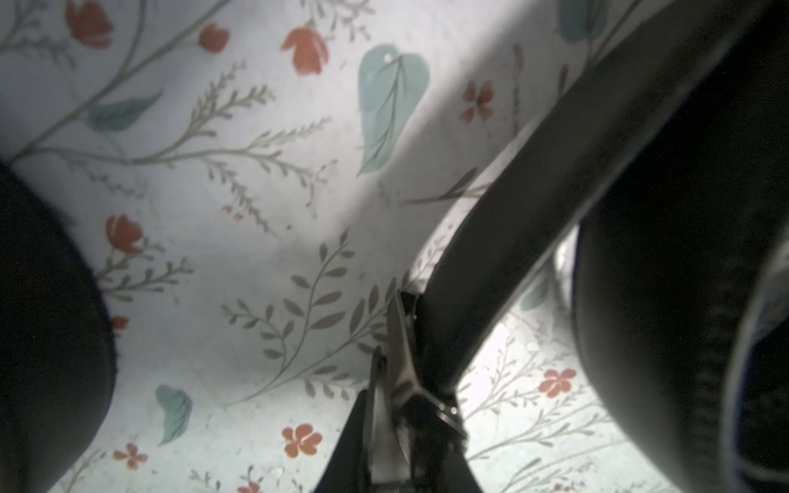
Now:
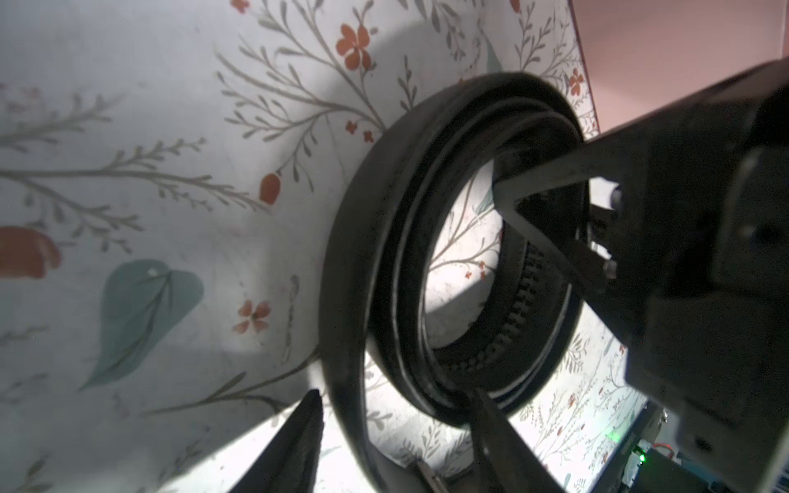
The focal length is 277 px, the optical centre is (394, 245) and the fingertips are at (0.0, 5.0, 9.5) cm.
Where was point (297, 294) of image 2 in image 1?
[521, 70]
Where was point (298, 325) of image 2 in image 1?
[525, 111]
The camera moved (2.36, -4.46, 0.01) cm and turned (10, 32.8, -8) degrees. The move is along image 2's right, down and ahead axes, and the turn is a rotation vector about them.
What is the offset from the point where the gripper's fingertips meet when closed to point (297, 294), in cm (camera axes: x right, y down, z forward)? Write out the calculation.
Match in image 1: (521, 70)
Lens distortion: small
With the camera's turn undone = (521, 70) rotated by (-10, -32.8, 8) degrees = (367, 150)
Parallax in y = 150 - 294 = -144 px
Pixels from centre = 150 - 245 = -95 px
Depth = (focal length · move down - pixels from centre · move ahead) / parallax = (277 · (-4.46) - (-95) · 0.01) / (-144) = (-1235.42 - (-0.95)) / (-144) = -1234.47 / (-144) = 8.6 cm
Right of the camera = (x - centre x) · depth / focal length = (297 - 394) · 8.6 / 277 = -3.0 cm
Down from the camera = (y - centre y) · depth / focal length = (294 - 245) · 8.6 / 277 = 1.5 cm
From the fingertips = (right, down, depth) - fingertips = (-3.0, 1.5, 8.6) - (0.0, 5.0, 9.5) = (-3.0, -3.5, -0.9) cm
Is that point where the fingertips would close? no
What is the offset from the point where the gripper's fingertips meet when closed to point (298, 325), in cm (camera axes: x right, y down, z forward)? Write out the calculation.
Match in image 1: (525, 111)
Lens distortion: small
With the camera's turn undone = (525, 111) rotated by (-10, -32.8, 8) degrees = (367, 183)
Parallax in y = 183 - 325 = -142 px
Pixels from centre = 183 - 245 = -62 px
Depth = (focal length · move down - pixels from centre · move ahead) / parallax = (277 · (-4.46) - (-62) · 0.01) / (-142) = (-1235.42 - (-0.62)) / (-142) = -1234.8 / (-142) = 8.7 cm
Right of the camera = (x - centre x) · depth / focal length = (298 - 394) · 8.7 / 277 = -3.0 cm
Down from the camera = (y - centre y) · depth / focal length = (325 - 245) · 8.7 / 277 = 2.5 cm
From the fingertips = (right, down, depth) - fingertips = (-3.0, 2.5, 8.7) - (0.0, 5.0, 9.5) = (-3.0, -2.5, -0.8) cm
Is that point where the fingertips would close? no
